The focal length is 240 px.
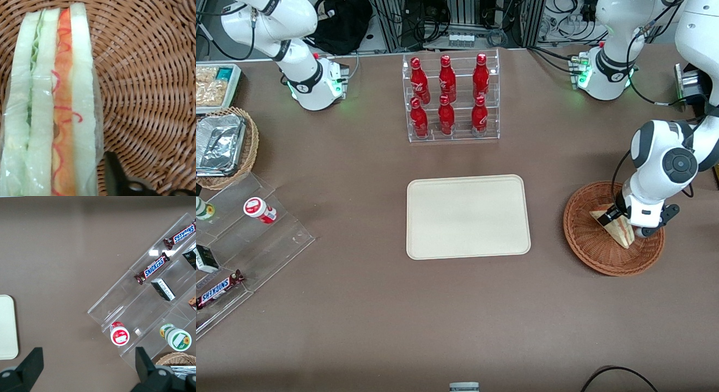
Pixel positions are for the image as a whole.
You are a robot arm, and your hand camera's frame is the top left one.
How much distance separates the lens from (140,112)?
0.213 metres

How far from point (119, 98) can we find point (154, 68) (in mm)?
38

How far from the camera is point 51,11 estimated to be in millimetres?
161

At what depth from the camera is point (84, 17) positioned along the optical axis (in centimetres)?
15.6

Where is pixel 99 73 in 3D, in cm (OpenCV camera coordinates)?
(0.1, -2.1, 20.2)

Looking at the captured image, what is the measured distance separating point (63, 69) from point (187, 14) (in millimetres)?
115

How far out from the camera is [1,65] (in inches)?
7.62

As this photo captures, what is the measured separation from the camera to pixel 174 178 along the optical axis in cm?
21.9

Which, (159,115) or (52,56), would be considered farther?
(159,115)

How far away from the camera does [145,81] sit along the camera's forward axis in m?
0.206

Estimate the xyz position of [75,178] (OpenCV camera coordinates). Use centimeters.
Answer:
(-1.1, 3.7, 11.3)

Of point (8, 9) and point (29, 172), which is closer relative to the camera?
point (29, 172)

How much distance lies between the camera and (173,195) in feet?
0.359

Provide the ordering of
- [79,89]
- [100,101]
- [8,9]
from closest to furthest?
[79,89], [100,101], [8,9]

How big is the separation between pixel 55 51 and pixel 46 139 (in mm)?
54

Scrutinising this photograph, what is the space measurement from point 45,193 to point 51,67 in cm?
6.7

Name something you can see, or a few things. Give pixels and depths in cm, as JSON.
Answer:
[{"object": "sandwich", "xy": [48, 178], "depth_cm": 10.9}]

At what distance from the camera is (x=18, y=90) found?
129 mm
